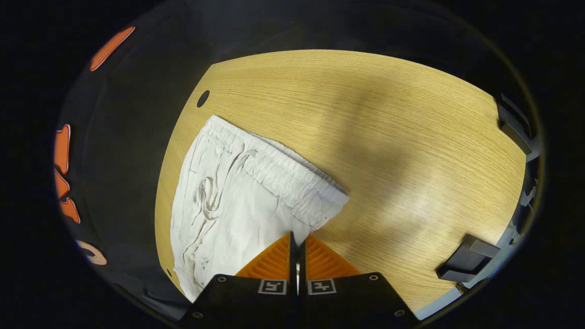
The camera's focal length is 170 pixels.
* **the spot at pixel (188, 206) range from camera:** 26.9 centimeters
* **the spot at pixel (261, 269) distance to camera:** 8.3 centimeters
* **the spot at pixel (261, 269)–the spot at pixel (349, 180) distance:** 11.7 centimeters
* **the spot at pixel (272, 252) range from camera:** 10.8 centimeters
